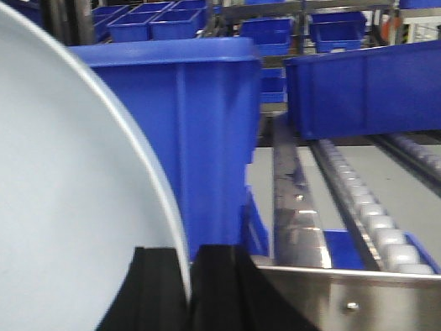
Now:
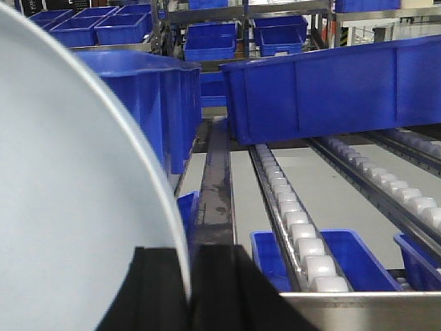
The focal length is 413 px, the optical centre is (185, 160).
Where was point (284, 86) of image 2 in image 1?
[351, 82]
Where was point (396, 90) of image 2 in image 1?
out of view
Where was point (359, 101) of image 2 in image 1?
[430, 98]
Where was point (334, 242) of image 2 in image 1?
hidden
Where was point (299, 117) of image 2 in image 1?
[365, 113]
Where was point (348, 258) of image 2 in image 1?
hidden
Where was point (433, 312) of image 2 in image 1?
out of view
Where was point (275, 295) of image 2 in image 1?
on the gripper
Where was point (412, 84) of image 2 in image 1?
out of view
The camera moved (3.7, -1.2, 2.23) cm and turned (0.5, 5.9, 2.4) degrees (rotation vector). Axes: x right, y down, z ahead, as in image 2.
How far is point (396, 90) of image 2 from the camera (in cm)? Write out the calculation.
Same point in image 1: out of view, so can't triangulate
Depth by eye ≈ 81.2 cm
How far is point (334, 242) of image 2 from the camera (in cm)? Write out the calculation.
Same point in image 1: hidden, so can't triangulate
Depth by eye ≈ 133.9 cm
